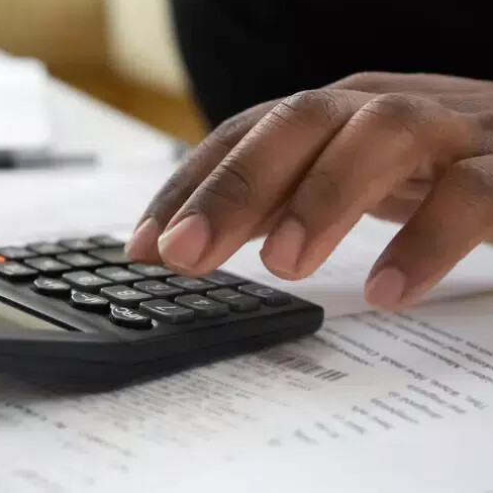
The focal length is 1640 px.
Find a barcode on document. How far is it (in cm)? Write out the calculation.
Pixel: (301, 365)
Edges: (261, 354), (346, 377)
Size in pixels = √((346 − 261)² + (377 − 354)²) = 88 px
Actual size ≈ 2.7 cm
Depth = focal length × actual size / size in pixels = 1640 × 2.7 / 88 = 50.3 cm
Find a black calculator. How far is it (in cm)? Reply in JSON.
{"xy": [62, 309], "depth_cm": 50.3}
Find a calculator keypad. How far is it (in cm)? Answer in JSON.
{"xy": [123, 284], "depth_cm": 52.6}
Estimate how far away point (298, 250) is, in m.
0.505
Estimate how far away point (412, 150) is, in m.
0.530
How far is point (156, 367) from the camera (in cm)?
48.2
